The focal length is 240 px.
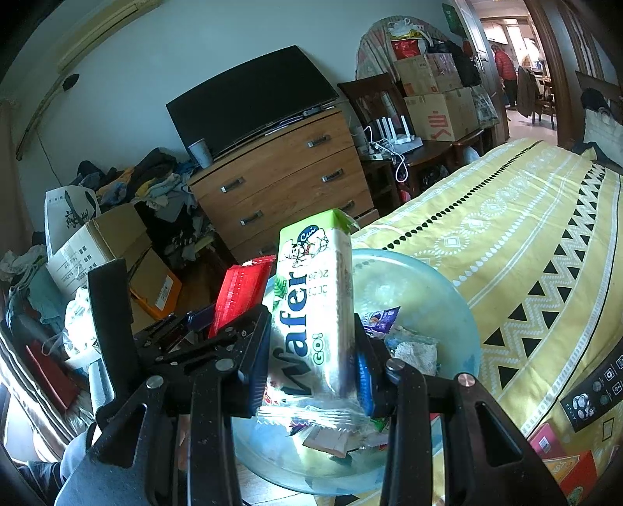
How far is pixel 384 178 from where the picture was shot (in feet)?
4.346

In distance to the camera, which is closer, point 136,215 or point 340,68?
point 136,215

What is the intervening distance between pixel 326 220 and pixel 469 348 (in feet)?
0.660

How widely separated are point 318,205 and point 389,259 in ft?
2.673

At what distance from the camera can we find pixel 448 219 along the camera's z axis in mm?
502

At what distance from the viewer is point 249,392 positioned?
0.070 m

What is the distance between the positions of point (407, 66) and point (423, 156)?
650 millimetres

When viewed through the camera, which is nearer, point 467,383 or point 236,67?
point 467,383

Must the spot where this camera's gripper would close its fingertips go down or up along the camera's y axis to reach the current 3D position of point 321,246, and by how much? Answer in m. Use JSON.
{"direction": "up", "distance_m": 0.042}

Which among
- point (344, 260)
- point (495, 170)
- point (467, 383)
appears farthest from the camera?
point (495, 170)

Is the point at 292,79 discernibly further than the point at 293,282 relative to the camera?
Yes

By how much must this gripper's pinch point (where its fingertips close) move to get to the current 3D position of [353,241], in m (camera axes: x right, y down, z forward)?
(0.103, -0.080, 0.450)

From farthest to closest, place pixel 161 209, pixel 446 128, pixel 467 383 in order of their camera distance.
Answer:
1. pixel 446 128
2. pixel 161 209
3. pixel 467 383

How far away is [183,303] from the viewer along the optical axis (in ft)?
2.705

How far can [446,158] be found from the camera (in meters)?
1.153

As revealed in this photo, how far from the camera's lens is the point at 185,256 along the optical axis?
96.7cm

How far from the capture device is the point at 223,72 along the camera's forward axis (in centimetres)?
93.3

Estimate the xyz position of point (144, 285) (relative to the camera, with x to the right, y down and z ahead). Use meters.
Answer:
(-0.585, 0.093, 0.686)

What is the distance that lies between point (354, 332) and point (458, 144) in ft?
4.906

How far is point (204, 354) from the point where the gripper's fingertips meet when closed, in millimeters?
79

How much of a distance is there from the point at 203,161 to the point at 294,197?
1.472 feet

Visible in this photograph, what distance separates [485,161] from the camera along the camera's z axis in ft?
2.044

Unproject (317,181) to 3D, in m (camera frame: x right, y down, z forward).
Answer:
(0.030, -0.354, 1.043)

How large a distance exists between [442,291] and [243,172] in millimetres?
887

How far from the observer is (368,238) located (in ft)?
1.845

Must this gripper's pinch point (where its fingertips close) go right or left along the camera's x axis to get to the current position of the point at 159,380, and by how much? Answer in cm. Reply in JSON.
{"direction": "left", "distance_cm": 5.5}

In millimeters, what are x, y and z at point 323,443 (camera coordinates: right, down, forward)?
(13, 192, 194)
